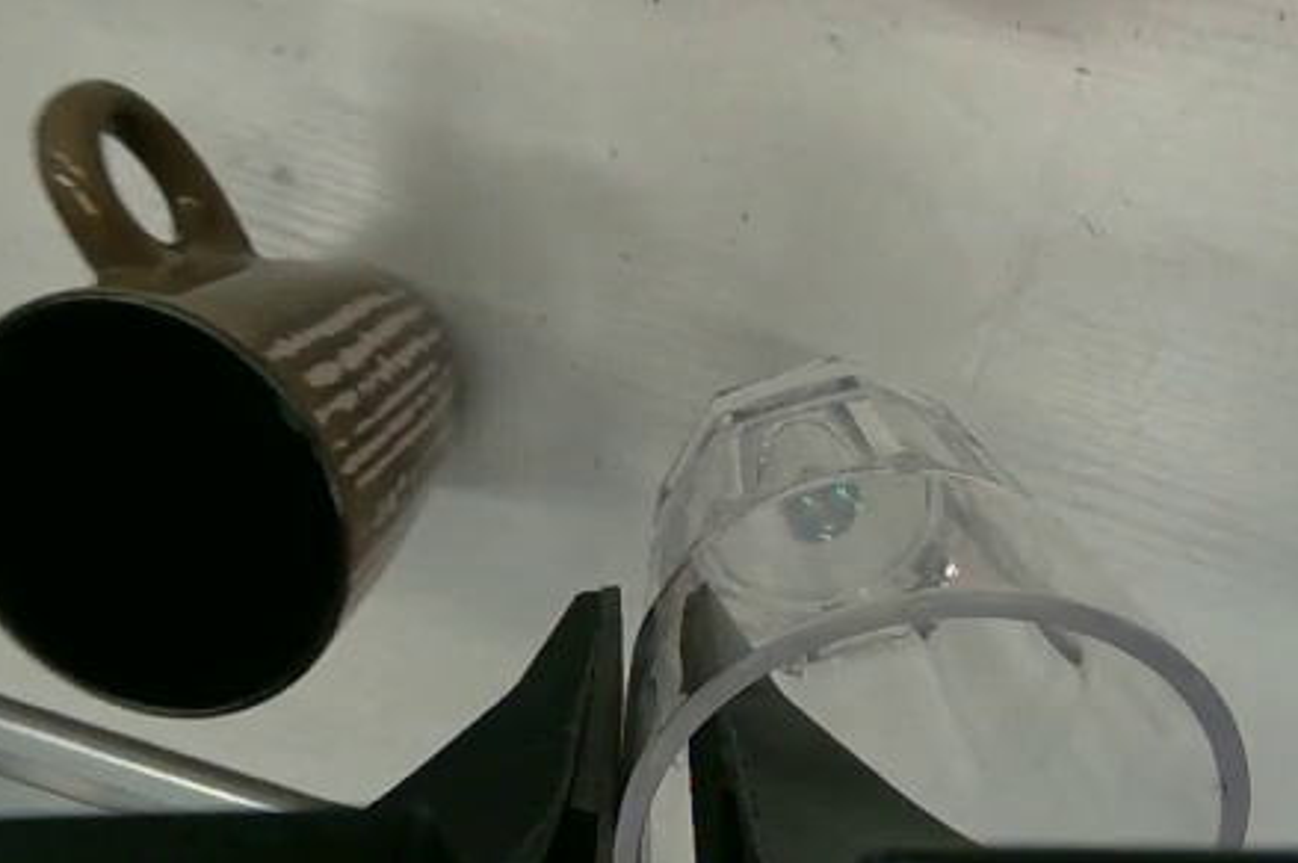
Splitting the photo down the middle, which half would be wrong to throw away if the brown cup at (184,450) is needed, left or right? left
Which border of the image, right or left, is farther from the brown cup at (184,450)? right
